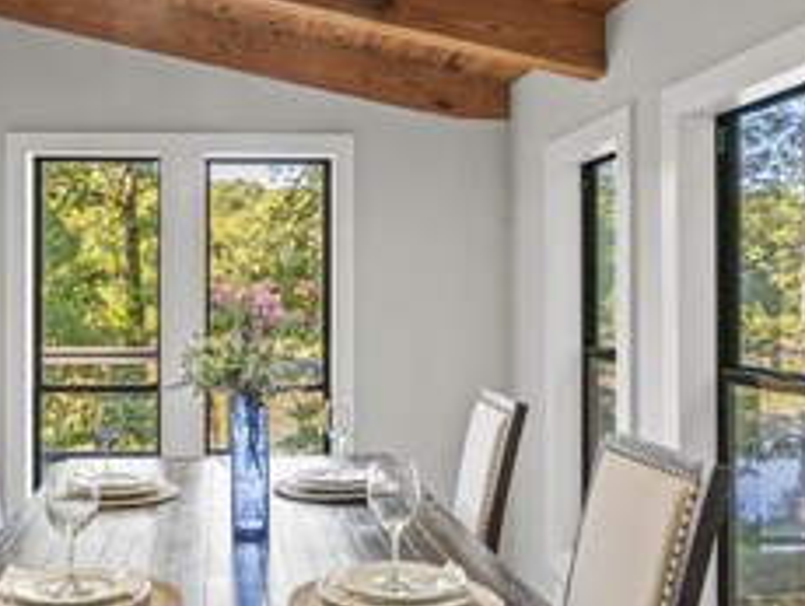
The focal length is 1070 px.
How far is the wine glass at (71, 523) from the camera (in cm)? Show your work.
Edge pixels: (72, 469), (72, 596)
Actual size ≈ 22.9 cm
Apparent size = 596 - 469 = 127 px
Depth = focal length × actual size / apparent size = 1070 × 22.9 / 127 = 192.9 cm
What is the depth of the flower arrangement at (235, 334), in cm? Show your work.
Edge pixels: (178, 371), (291, 371)
Actual size ≈ 25.0 cm
Apparent size = 291 - 178 = 113 px
Depth = focal length × actual size / apparent size = 1070 × 25.0 / 113 = 236.7 cm
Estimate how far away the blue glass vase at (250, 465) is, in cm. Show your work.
Edge pixels: (250, 391), (250, 541)
Actual size ≈ 33.1 cm
Apparent size = 541 - 391 = 150 px
Depth = focal length × actual size / apparent size = 1070 × 33.1 / 150 = 236.1 cm
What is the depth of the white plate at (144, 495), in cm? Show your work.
Edge pixels: (100, 496), (179, 492)
Actual size ≈ 20.5 cm
Apparent size = √((179 - 100)² + (496 - 492)²) = 79 px
Depth = focal length × actual size / apparent size = 1070 × 20.5 / 79 = 277.7 cm
